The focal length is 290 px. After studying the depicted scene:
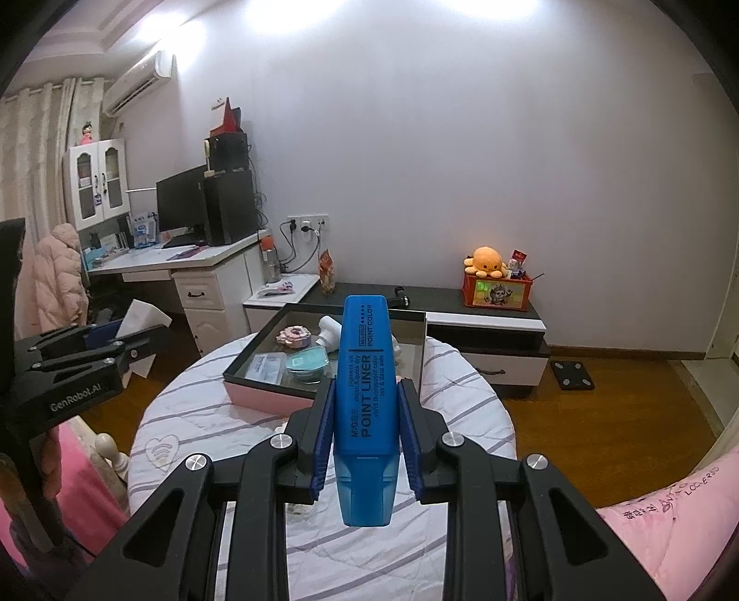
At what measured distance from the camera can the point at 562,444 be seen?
0.966 m

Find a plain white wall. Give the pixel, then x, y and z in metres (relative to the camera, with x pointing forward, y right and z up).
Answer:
(462, 162), at (1.197, 0.486, 0.758)

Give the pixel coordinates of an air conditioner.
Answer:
(139, 83)

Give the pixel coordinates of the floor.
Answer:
[624, 393]

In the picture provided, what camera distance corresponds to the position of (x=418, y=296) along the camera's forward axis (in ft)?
4.711

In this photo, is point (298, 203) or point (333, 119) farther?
point (298, 203)

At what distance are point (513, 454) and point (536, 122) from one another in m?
1.508

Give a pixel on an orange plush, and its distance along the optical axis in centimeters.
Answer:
(485,261), 121.1 centimeters

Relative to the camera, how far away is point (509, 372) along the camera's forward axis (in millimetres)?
1230

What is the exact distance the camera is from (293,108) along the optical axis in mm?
1201

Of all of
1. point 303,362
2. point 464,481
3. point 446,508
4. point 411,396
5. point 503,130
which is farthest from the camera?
point 503,130

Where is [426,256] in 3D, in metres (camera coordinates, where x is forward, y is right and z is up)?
(1.467, 0.330, 0.317)

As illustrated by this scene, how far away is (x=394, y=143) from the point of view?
4.000 feet

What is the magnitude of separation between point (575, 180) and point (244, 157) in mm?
1778

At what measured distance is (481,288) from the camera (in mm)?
1259

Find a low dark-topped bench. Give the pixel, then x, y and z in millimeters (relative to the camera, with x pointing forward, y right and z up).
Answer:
(439, 301), at (1370, 369, 73)

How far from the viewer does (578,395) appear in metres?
1.207

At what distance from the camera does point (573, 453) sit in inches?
35.74

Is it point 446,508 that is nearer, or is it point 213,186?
point 446,508

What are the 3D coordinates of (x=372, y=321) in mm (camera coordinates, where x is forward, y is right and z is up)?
(124, 4, -2)

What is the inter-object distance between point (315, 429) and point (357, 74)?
160.1cm

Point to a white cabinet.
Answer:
(99, 180)

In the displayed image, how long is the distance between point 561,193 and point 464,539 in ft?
5.390
